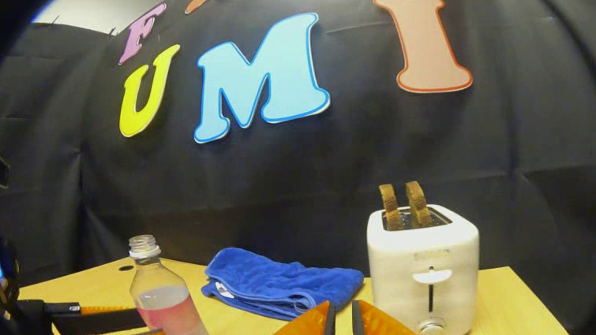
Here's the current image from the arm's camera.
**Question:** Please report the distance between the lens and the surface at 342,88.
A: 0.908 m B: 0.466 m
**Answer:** B

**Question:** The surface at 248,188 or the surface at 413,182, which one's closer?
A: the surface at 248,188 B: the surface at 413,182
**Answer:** B

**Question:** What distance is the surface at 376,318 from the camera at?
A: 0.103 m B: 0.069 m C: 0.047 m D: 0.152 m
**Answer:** A

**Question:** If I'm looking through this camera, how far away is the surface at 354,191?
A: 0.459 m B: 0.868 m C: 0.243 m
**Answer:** A

